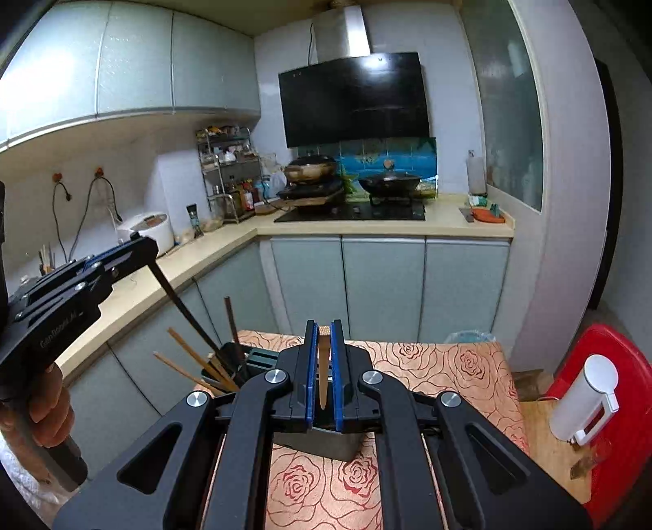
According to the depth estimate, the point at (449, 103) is 108.0 cm from the camera.
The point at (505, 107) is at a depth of 68.7 cm.
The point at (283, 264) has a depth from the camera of 125.7 cm.
